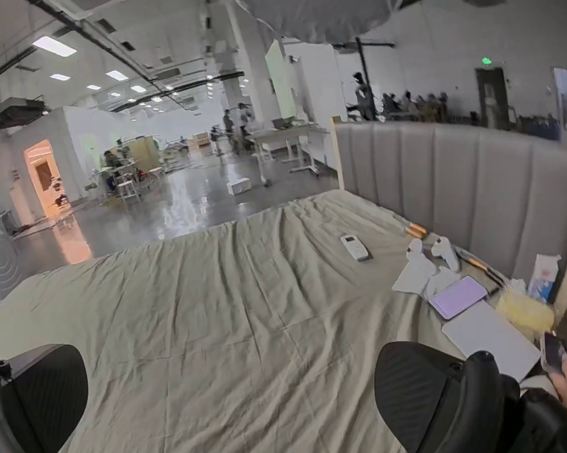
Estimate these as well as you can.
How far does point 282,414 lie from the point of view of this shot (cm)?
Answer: 36.8 cm
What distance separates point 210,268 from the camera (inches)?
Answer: 33.4 in
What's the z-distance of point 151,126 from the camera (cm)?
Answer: 631.7 cm
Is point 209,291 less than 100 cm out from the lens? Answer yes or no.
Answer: yes
